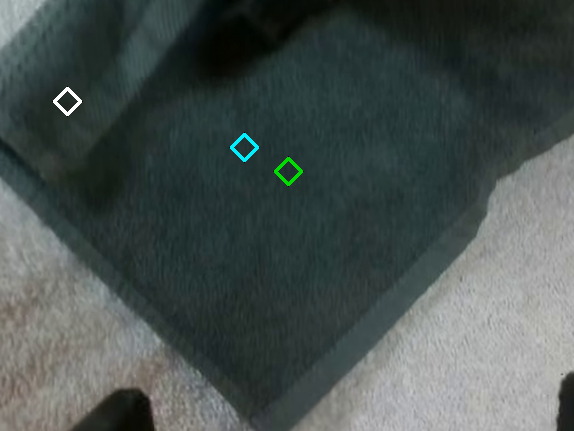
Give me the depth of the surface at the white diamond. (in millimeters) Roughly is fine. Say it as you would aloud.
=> three hundred thirty-four millimetres
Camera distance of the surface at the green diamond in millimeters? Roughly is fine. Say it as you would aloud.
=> three hundred forty-five millimetres
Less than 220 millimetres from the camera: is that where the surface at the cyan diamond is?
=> nope
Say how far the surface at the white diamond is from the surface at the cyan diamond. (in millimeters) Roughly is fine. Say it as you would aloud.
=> eighty millimetres
